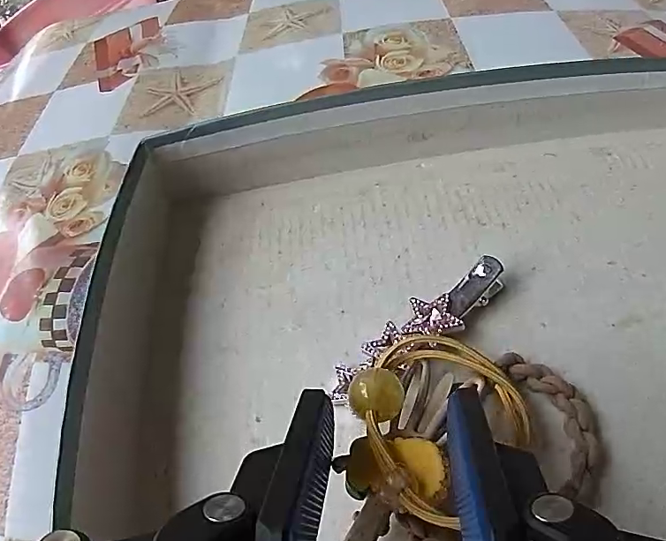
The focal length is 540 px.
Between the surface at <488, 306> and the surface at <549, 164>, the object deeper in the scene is the surface at <549, 164>.
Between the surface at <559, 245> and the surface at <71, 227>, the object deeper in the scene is the surface at <71, 227>.
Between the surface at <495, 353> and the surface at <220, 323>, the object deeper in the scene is the surface at <220, 323>.
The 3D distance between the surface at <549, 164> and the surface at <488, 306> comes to 7.2 cm.
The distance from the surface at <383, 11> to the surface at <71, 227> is 21.9 cm.
